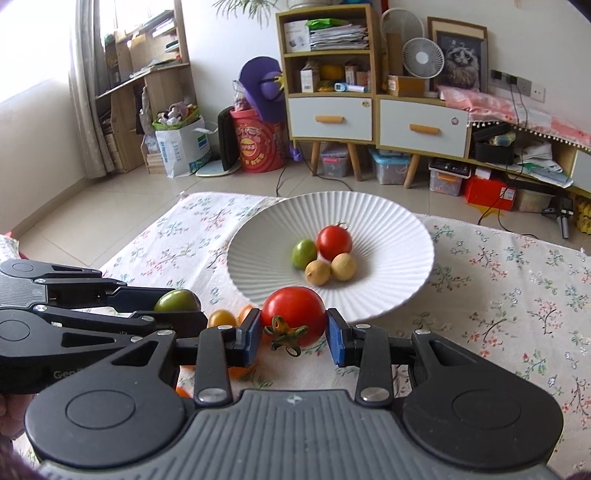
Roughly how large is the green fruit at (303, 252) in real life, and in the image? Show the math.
Physical span ≈ 3.0 cm
Opposite edges: (292, 263), (314, 244)
Span in pixels = √((314 - 292)² + (263 - 244)²) = 29 px
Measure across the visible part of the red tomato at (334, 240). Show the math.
Physical span ≈ 3.7 cm
Opposite edges: (318, 249), (349, 233)
Span in pixels = √((349 - 318)² + (249 - 233)²) = 35 px
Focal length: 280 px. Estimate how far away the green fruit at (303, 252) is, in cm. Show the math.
Distance from the camera = focal length · physical span / span in pixels = 280 · 3.0 / 29 = 29.0 cm
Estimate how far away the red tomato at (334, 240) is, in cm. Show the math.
Distance from the camera = focal length · physical span / span in pixels = 280 · 3.7 / 35 = 29.6 cm
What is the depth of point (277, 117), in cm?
121.7
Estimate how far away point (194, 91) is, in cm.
150.1
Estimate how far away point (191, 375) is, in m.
0.213
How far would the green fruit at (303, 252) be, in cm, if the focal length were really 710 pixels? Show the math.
Distance from the camera = focal length · physical span / span in pixels = 710 · 3.0 / 29 = 73.4 cm
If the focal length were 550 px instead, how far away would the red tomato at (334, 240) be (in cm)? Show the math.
Distance from the camera = focal length · physical span / span in pixels = 550 · 3.7 / 35 = 58.1 cm
